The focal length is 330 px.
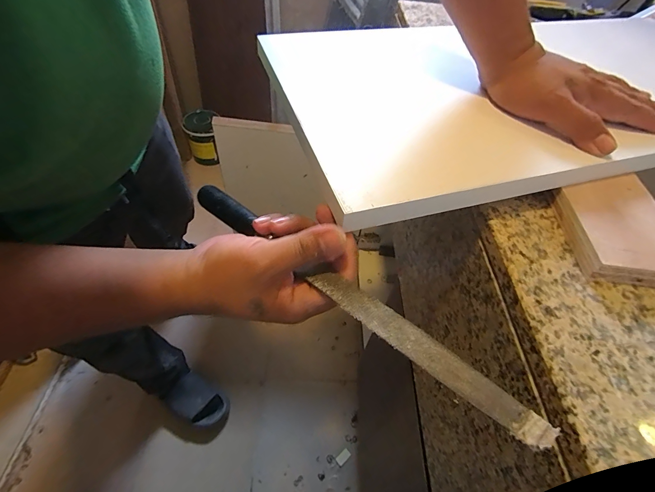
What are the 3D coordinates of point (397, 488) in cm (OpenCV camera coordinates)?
(18.2, 62.9, 85.0)

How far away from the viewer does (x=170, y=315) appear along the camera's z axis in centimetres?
23.3

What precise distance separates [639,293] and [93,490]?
1.180 m

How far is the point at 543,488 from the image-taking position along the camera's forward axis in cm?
19.9

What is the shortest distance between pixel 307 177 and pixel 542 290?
77.5cm

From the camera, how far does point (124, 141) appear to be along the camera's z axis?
1.042 ft

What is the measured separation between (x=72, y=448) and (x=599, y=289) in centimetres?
121.3

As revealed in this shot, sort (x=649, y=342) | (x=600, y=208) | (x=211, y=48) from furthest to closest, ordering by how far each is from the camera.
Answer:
1. (x=211, y=48)
2. (x=600, y=208)
3. (x=649, y=342)

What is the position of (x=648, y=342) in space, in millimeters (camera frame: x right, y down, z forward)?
(209, 63, 213)

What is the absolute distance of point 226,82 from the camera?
1.532 m

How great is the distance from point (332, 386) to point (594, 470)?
0.927 metres

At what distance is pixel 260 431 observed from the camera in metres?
0.951

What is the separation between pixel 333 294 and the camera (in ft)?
0.706

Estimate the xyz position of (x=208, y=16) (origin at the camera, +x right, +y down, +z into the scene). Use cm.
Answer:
(-50.7, -97.9, 139.2)

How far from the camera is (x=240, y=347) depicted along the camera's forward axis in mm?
1112

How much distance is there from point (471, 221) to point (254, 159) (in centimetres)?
72.0

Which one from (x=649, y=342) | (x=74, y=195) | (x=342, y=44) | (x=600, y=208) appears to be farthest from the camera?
(x=342, y=44)

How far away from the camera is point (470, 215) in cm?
30.4

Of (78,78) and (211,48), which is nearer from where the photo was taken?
(78,78)

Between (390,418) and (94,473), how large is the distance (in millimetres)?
804

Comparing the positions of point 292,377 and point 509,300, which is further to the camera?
point 292,377

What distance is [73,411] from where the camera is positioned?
931 millimetres

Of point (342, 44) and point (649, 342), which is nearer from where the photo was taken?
point (649, 342)
